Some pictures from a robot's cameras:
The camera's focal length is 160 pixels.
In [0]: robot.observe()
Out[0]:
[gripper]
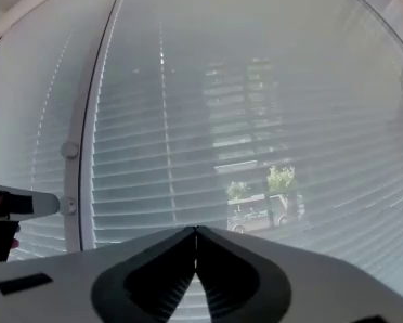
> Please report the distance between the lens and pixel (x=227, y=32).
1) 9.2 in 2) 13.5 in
2)
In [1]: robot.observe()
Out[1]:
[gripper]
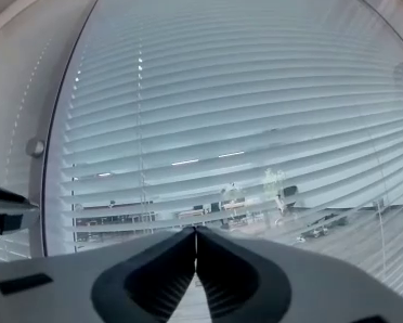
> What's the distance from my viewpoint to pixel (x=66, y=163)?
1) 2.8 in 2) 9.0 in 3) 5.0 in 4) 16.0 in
2)
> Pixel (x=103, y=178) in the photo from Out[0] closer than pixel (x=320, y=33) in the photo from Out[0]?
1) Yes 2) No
1)
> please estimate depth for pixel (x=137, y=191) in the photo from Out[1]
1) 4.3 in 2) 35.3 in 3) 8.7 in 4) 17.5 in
3)
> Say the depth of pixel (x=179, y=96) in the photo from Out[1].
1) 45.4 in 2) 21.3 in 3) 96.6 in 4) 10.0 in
4)
